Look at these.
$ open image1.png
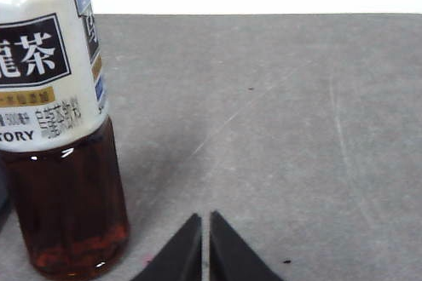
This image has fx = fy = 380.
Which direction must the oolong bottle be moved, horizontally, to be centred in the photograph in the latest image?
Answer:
right
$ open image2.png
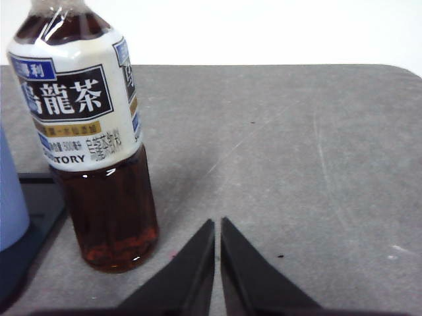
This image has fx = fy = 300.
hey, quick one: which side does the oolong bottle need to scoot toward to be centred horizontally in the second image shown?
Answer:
right
